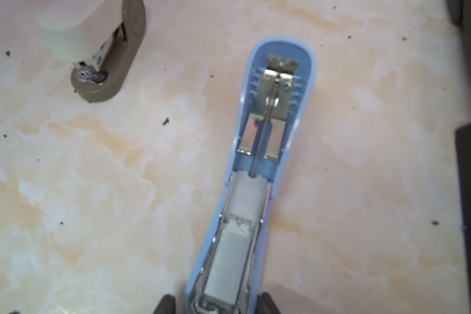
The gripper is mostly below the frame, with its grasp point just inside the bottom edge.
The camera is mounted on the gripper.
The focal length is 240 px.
### Which direction, up or down in its own view, must the hand go to point right at the grey strip at <226, 264>?
up

